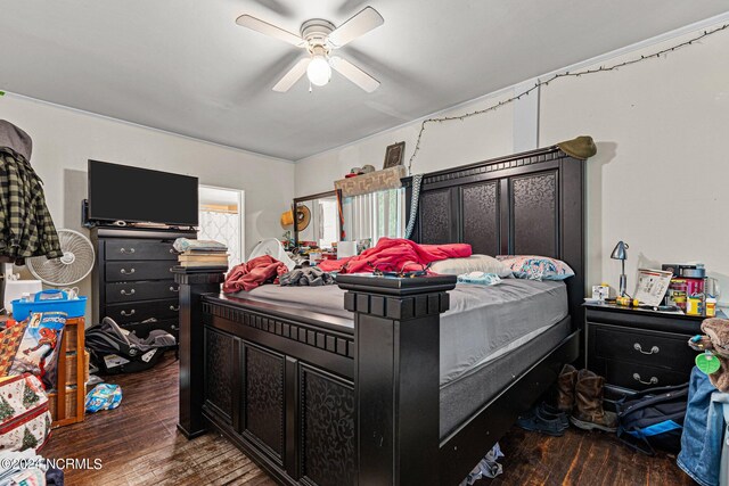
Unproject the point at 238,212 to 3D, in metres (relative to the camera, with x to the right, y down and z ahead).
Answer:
(-1.85, -0.45, 5.01)

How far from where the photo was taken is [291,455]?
140 centimetres

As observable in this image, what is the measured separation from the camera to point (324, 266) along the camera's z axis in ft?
9.25

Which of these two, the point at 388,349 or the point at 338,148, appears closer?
the point at 388,349

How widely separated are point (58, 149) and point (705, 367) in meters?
5.28

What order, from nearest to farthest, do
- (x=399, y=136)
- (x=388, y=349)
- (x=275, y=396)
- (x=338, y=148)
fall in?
(x=388, y=349) → (x=275, y=396) → (x=399, y=136) → (x=338, y=148)

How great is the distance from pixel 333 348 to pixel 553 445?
62.0 inches

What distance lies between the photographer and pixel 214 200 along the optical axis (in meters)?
6.68

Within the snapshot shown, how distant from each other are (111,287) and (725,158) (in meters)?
4.99

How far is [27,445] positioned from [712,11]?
4538mm

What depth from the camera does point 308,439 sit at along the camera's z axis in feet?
4.38

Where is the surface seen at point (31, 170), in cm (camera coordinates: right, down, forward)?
(-244, -53, 250)

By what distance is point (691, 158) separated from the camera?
2.27 metres

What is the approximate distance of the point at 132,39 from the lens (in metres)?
2.39

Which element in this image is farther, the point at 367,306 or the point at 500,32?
the point at 500,32

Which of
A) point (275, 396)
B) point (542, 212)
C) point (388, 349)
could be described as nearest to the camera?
point (388, 349)

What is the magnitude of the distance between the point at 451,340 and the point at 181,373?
1.68 meters

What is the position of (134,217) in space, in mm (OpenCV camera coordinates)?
(-2423, -265, 3604)

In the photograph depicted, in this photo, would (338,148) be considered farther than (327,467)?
Yes

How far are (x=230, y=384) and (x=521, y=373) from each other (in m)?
1.47

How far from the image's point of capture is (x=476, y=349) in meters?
1.30

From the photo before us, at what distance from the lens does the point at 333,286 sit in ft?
6.27

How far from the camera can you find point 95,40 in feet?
7.89
